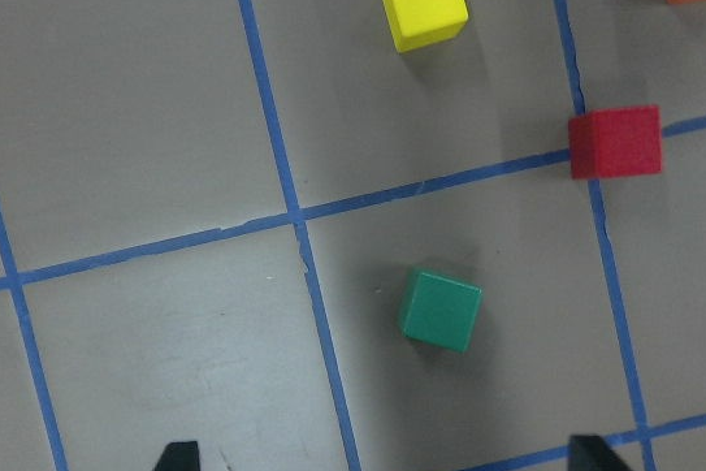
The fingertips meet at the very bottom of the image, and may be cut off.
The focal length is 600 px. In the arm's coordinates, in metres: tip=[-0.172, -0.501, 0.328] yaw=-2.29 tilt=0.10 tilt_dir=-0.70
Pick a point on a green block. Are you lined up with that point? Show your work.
Green block: at (440, 307)
Spot straight below the gripper: (352, 300)
Error right in the image ~ 0.063 m
Error up in the image ~ -0.001 m
Image right, in the arm's axes = (cos(yaw), sin(yaw)) = (cos(-2.29), sin(-2.29)) = (-0.659, -0.752)
Image up, in the arm's axes = (-sin(yaw), cos(yaw)) = (0.752, -0.659)
Move = error right * image right + error up * image up = 0.063 * (-0.659, -0.752) + (-0.001) * (0.752, -0.659) = (-0.042, -0.047) m
Target = tip + move = (-0.172, -0.501) + (-0.042, -0.047) = (-0.214, -0.548) m
Length of the move = sqrt((-0.042)**2 + (-0.047)**2) = 0.063 m
Lined up (within 0.02 m)? 0.063 >= 0.02, so no
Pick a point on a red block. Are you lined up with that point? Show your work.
Red block: at (613, 142)
Spot straight below the gripper: (352, 300)
Error right in the image ~ 0.188 m
Error up in the image ~ 0.117 m
Image right, in the arm's axes = (cos(yaw), sin(yaw)) = (cos(-2.29), sin(-2.29)) = (-0.659, -0.752)
Image up, in the arm's axes = (-sin(yaw), cos(yaw)) = (0.752, -0.659)
Move = error right * image right + error up * image up = 0.188 * (-0.659, -0.752) + 0.117 * (0.752, -0.659) = (-0.036, -0.218) m
Target = tip + move = (-0.172, -0.501) + (-0.036, -0.218) = (-0.208, -0.719) m
Length of the move = sqrt((-0.036)**2 + (-0.218)**2) = 0.221 m
Lined up (within 0.02 m)? 0.221 >= 0.02, so no
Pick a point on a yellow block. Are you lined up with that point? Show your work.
Yellow block: at (425, 5)
Spot straight below the gripper: (352, 300)
Error right in the image ~ 0.055 m
Error up in the image ~ 0.216 m
Image right, in the arm's axes = (cos(yaw), sin(yaw)) = (cos(-2.29), sin(-2.29)) = (-0.659, -0.752)
Image up, in the arm's axes = (-sin(yaw), cos(yaw)) = (0.752, -0.659)
Move = error right * image right + error up * image up = 0.055 * (-0.659, -0.752) + 0.216 * (0.752, -0.659) = (0.126, -0.184) m
Target = tip + move = (-0.172, -0.501) + (0.126, -0.184) = (-0.046, -0.685) m
Length of the move = sqrt(0.126**2 + (-0.184)**2) = 0.223 m
Lined up (within 0.02 m)? 0.223 >= 0.02, so no
